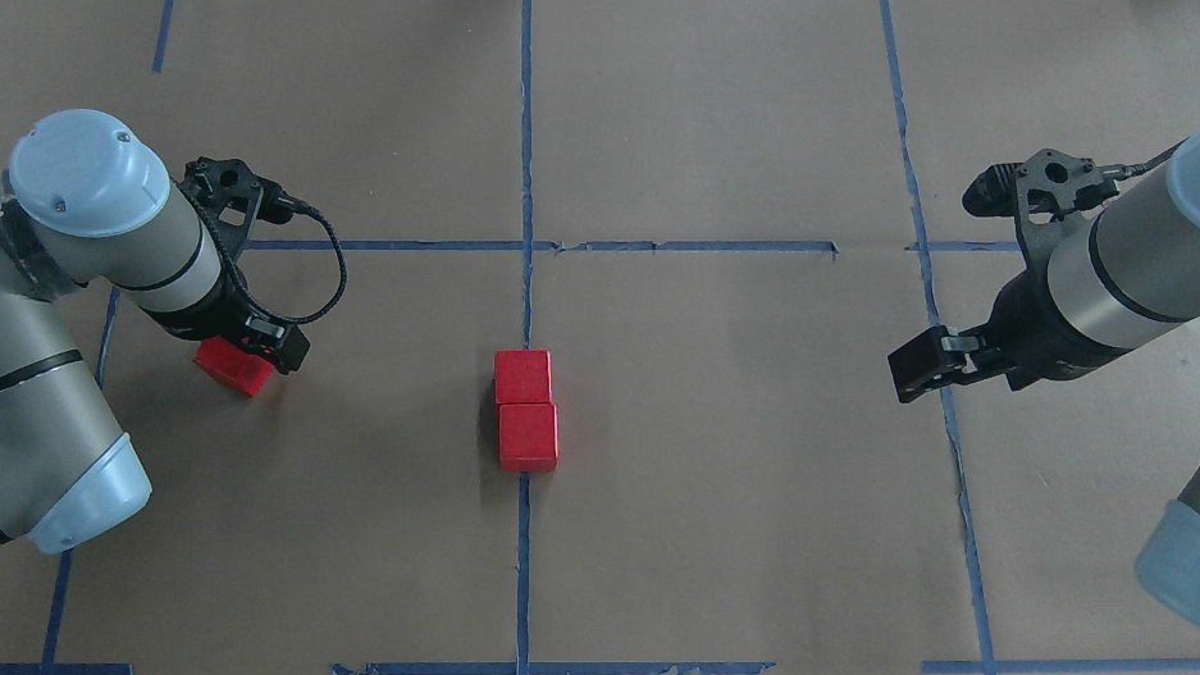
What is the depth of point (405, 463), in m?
0.817
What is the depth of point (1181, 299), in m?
0.455
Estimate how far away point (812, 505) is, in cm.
81.0
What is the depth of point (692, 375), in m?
0.854
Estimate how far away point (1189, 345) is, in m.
0.862
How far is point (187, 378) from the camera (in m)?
0.848
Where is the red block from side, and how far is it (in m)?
(528, 432), 0.779 m
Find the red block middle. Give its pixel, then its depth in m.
(521, 374), 0.794 m
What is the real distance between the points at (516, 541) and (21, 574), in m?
0.434
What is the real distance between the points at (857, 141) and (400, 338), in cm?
51.9
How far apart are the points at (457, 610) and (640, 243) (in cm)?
39.4
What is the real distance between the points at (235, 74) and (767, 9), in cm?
59.2
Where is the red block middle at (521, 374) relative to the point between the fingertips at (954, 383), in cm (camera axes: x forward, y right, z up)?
10.4, -33.7, 0.4
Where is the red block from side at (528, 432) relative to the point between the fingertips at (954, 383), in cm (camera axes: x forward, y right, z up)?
8.8, -33.1, -4.5
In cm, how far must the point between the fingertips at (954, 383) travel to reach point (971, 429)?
16.5
